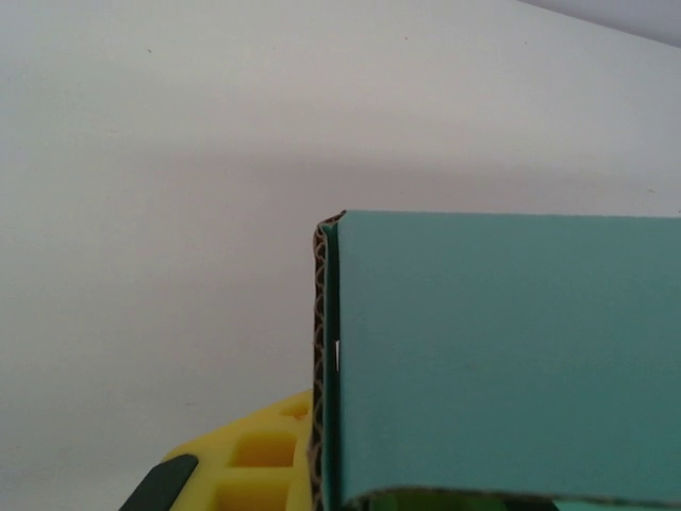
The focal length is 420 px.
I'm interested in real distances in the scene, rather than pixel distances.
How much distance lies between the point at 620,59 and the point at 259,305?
0.487m

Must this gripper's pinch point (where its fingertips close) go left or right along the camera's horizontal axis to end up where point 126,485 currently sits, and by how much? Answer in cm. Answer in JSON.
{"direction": "left", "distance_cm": 7.9}

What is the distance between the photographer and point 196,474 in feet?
0.195

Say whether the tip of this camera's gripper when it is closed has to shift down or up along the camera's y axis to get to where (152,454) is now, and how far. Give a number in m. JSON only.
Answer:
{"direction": "down", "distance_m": 0.042}

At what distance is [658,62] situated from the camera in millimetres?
475

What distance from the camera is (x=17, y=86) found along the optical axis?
21.3 cm

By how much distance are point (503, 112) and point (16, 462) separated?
364mm

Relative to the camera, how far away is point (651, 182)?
35.5 cm

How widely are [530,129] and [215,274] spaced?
10.92 inches

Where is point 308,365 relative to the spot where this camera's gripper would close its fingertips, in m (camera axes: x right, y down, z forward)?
(-0.015, 0.016, 0.100)

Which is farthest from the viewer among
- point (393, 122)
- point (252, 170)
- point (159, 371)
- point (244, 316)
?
point (393, 122)

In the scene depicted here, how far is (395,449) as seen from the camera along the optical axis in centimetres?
5.1

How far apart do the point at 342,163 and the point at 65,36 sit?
0.572 feet

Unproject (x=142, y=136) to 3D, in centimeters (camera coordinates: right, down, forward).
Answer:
(-10.4, -6.4, 22.2)

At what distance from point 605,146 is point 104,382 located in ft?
1.333

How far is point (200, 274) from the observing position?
197 mm

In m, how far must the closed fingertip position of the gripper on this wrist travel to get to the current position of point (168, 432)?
0.105

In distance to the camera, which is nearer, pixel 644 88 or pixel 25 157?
pixel 25 157

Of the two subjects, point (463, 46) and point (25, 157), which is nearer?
point (25, 157)

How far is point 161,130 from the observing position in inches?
8.95

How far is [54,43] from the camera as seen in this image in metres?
0.232

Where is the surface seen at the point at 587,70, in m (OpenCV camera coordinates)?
(0.251, -0.185, 0.413)

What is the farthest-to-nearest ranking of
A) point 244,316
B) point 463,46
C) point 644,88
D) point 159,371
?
point 644,88 > point 463,46 > point 244,316 > point 159,371

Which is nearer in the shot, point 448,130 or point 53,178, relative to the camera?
point 53,178

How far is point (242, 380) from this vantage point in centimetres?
18.1

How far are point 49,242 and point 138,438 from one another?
0.094m

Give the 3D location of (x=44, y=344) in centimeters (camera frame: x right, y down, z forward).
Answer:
(-11.6, 3.5, 16.4)
